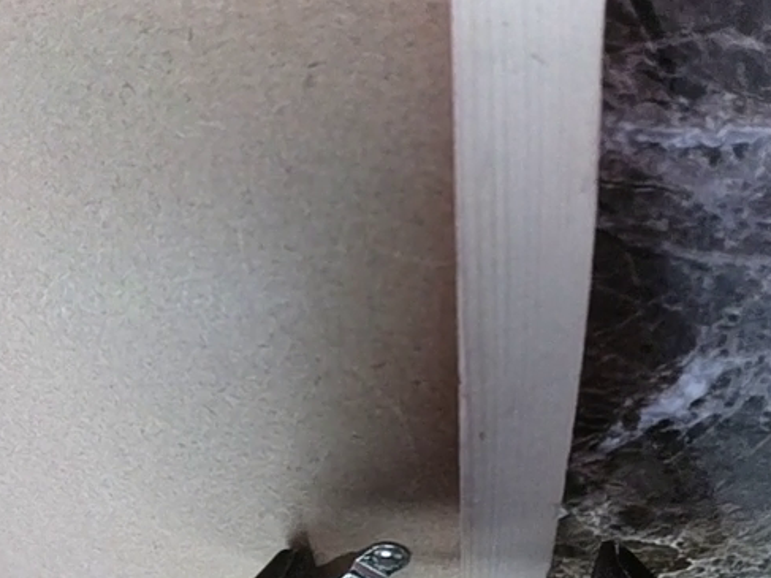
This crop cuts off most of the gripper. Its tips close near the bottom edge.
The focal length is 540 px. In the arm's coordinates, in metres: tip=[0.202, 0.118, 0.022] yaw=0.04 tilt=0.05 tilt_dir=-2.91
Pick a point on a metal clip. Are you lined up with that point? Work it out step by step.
Metal clip: at (380, 561)
Where the gripper would land: (456, 558)
Error right in the picture ≈ -0.016 m
Error up in the picture ≈ -0.007 m
Picture right, in the arm's axes = (cos(yaw), sin(yaw)) = (cos(0.04), sin(0.04)) = (0.999, 0.040)
Picture up, in the arm's axes = (-sin(yaw), cos(yaw)) = (-0.040, 0.999)
Move = error right * picture right + error up * picture up = -0.016 * (0.999, 0.040) + (-0.007) * (-0.040, 0.999) = (-0.016, -0.008) m
Target = tip + move = (0.202, 0.118) + (-0.016, -0.008) = (0.186, 0.110) m
Distance to move = sqrt((-0.016)^2 + (-0.008)^2) = 0.018 m
Lined up (within 0.02 m)? 0.018 < 0.02, so yes
